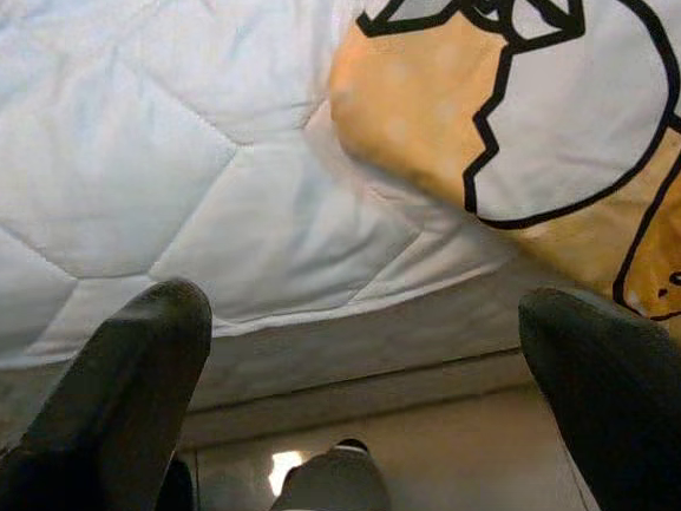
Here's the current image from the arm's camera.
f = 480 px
the spot at (164, 5) depth estimate	274 mm.
distance camera to the spot at (611, 103)	240 mm.
the spot at (78, 231) depth	248 mm.
Euclidean distance the spot at (78, 231) to the spot at (611, 103)	281 mm.
distance between the spot at (164, 5) and the spot at (31, 175)	123 mm.
closer to viewer the spot at (269, 377) vs the spot at (27, 253)	The spot at (27, 253).
distance from the spot at (447, 17) to the spot at (269, 377)	300 mm.
camera depth of the spot at (31, 175)	246 mm.
